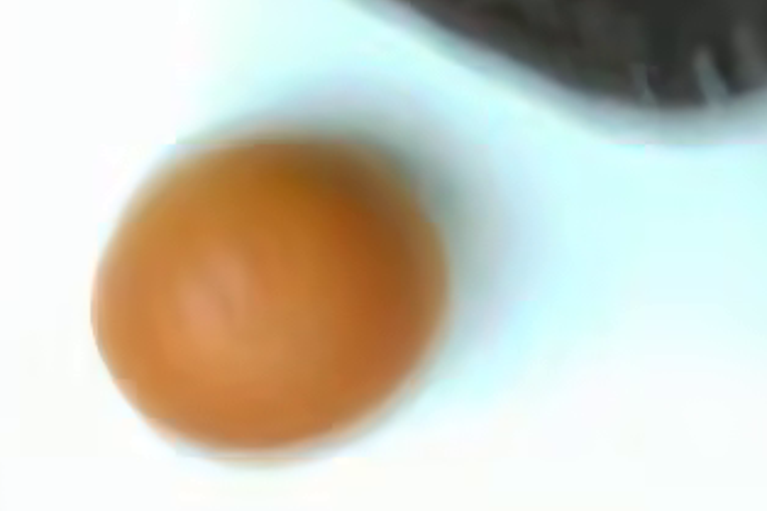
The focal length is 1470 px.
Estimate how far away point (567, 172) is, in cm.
31.8
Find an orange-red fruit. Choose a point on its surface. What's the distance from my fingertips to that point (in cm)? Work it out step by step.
Where the fingertips would meet: at (545, 495), depth ≈ 12.0 cm
Orange-red fruit: at (269, 299), depth ≈ 25.9 cm
Ahead = object depth − fingertip depth = 25.9 − 12.0 = 13.9 cm
Right of the fingertips ≈ -4.3 cm
Down from the fingertips ≈ 0.1 cm
Distance = √(ahead² + right² + down²) = √(13.9² + (-4.3)² + 0.1²) = 14.6 cm
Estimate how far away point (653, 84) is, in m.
0.226
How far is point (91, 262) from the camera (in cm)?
31.8
